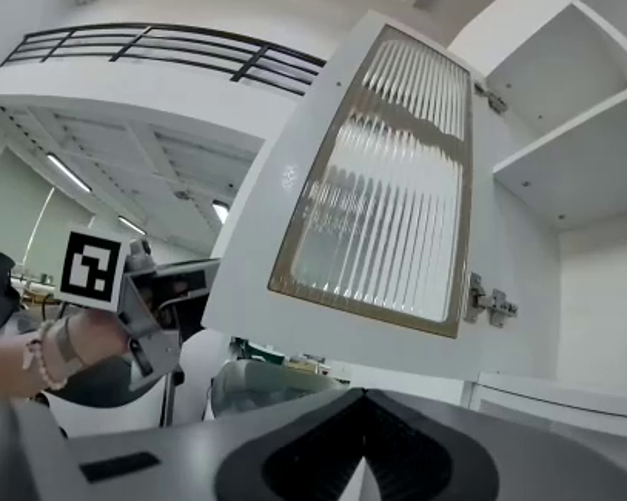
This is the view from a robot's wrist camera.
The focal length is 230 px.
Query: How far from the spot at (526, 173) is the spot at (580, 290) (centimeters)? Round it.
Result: 24 cm
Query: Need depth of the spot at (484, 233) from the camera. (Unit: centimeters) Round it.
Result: 27 cm
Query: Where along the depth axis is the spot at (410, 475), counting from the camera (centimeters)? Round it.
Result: 6 cm
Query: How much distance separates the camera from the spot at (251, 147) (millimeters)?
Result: 1744 mm
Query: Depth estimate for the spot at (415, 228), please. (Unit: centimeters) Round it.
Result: 25 cm
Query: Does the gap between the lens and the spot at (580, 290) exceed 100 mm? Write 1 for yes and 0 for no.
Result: 1
